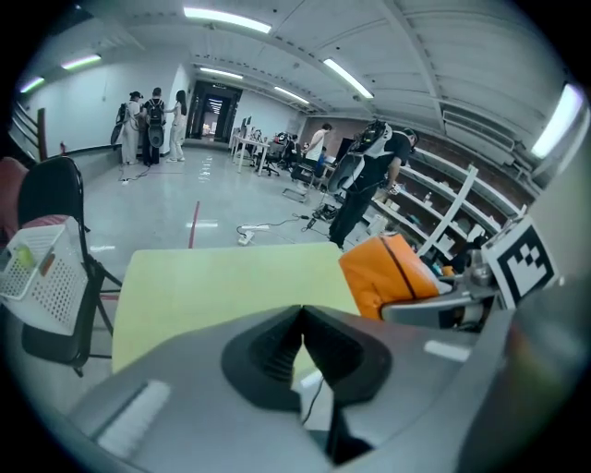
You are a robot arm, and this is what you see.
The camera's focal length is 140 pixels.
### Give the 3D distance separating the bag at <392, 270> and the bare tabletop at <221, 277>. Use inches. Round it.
19 inches

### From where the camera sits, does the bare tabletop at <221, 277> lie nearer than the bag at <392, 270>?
nope

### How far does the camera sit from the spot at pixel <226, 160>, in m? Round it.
3.39 meters

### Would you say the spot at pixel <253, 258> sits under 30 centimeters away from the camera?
nope

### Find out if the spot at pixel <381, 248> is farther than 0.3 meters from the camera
nope

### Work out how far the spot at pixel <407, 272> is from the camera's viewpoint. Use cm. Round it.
12 centimeters

